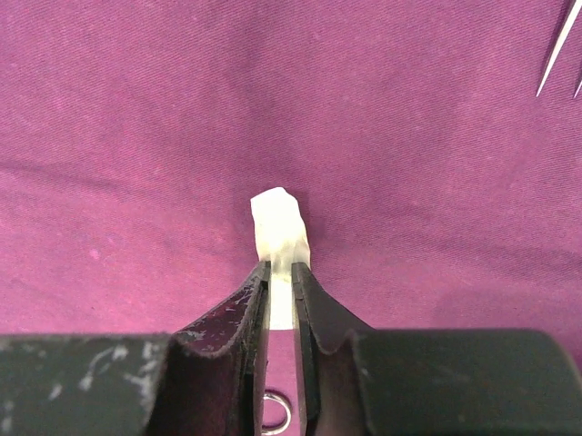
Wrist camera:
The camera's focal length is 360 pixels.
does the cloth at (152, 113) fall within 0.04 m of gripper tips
No.
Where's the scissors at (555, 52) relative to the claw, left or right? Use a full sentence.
To line up with the scissors at (555, 52), the gripper must shift right.
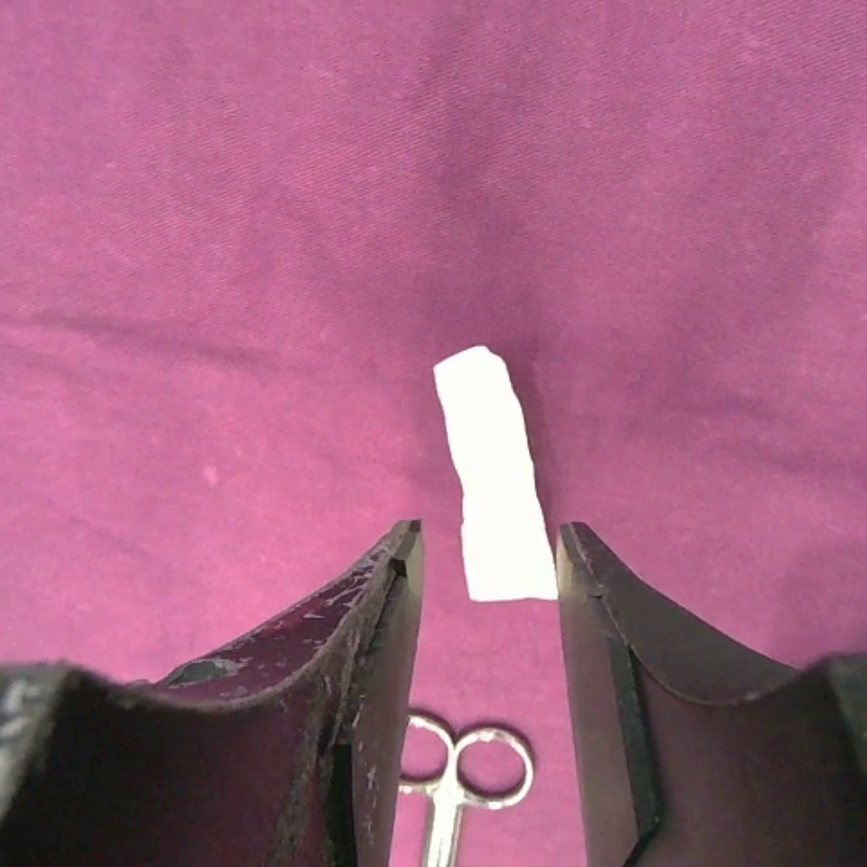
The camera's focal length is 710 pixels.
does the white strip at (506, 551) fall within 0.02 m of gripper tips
No.
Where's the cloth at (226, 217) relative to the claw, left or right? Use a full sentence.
To line up with the cloth at (226, 217), the gripper must shift left.
